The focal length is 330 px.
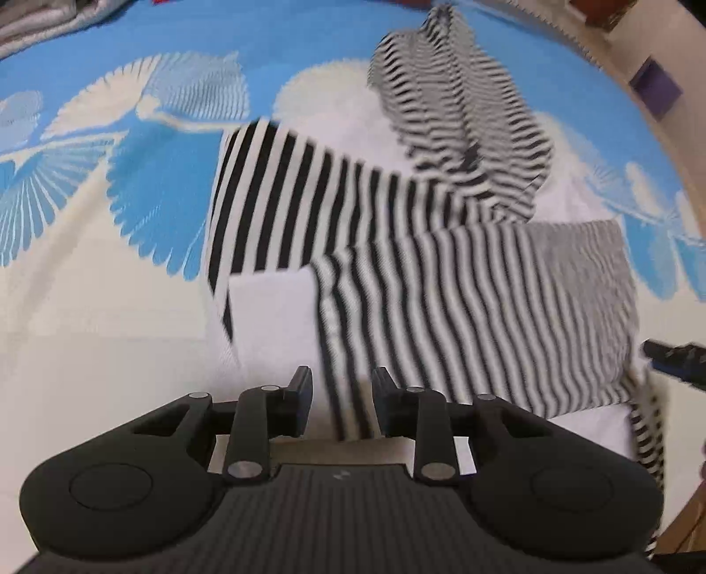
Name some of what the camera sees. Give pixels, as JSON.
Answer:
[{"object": "purple box", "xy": [655, 86]}]

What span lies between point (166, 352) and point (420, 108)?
32.2 cm

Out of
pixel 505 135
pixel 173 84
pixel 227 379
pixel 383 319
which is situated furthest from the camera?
pixel 505 135

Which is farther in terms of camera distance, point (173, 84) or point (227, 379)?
point (173, 84)

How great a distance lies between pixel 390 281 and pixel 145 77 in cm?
36.7

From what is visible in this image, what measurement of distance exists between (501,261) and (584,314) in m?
0.113

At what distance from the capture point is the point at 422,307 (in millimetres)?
224

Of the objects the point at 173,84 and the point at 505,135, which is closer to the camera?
the point at 173,84

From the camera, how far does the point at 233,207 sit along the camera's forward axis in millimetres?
214

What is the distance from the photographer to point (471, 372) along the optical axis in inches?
8.46

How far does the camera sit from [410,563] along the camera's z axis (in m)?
0.037

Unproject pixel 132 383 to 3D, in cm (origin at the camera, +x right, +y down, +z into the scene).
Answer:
(-14.2, 6.0, 18.0)

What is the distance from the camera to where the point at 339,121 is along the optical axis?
0.278 meters

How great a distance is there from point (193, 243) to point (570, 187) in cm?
43.2

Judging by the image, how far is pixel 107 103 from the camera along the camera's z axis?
24.7cm

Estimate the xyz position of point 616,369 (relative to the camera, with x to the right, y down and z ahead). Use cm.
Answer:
(28.1, 7.7, 24.4)

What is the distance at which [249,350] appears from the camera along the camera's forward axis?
0.190m

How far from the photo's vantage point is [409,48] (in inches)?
13.31
